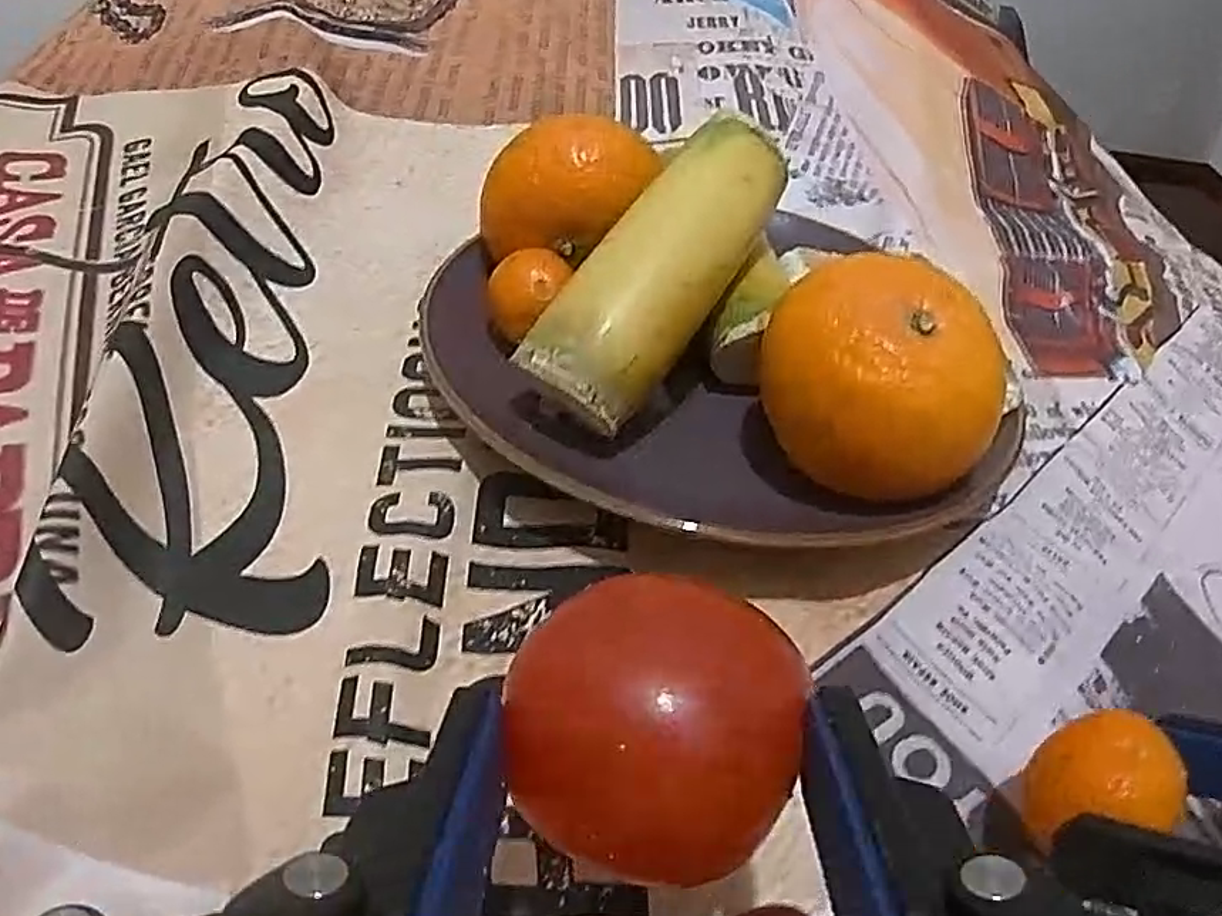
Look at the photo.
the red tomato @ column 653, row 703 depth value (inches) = 4.4
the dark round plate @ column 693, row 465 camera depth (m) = 0.243
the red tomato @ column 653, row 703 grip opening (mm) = 43
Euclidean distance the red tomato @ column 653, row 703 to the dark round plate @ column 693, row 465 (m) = 0.136
